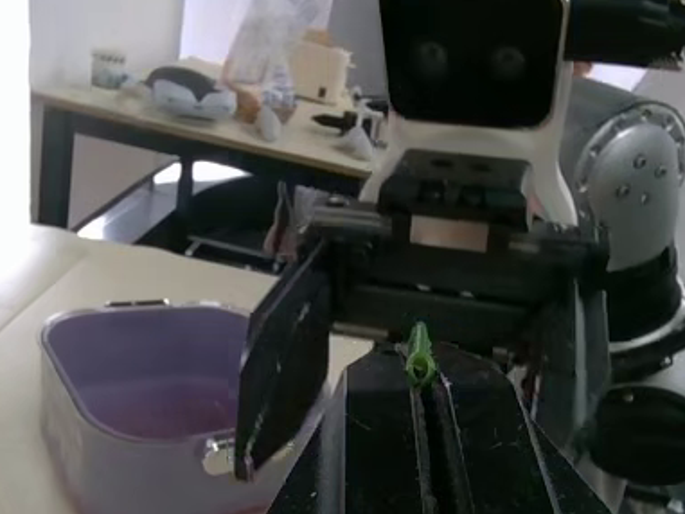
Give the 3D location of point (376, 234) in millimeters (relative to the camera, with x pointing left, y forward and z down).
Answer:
(-8, 173, -5)

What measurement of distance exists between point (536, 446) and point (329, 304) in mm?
112

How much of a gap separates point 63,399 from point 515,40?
0.292 meters

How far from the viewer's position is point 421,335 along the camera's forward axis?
9.4cm

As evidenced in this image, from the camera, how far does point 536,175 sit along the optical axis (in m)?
0.183

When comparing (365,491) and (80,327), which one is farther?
(80,327)

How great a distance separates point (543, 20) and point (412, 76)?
0.108ft

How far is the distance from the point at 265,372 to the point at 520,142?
88 millimetres

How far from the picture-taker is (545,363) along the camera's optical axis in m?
0.150

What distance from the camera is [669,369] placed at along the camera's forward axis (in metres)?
0.308

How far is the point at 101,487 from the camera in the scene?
341 millimetres

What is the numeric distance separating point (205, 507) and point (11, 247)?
42.3 centimetres

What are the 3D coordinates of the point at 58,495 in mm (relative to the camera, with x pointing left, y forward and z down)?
(158, 382, 132)

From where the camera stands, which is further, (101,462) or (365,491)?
(101,462)

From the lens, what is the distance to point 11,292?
23.32 inches

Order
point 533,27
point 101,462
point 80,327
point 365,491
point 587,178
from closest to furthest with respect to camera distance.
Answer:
point 365,491, point 533,27, point 587,178, point 101,462, point 80,327

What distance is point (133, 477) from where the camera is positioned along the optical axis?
0.337 m

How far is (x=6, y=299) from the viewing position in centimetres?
57.9

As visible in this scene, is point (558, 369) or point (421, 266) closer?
point (558, 369)

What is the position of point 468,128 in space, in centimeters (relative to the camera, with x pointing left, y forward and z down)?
(-3.1, 17.8, -3.2)

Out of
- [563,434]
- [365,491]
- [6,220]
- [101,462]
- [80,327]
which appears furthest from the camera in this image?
[6,220]

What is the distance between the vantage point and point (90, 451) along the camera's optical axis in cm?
33.6

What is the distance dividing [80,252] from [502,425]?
69.7cm
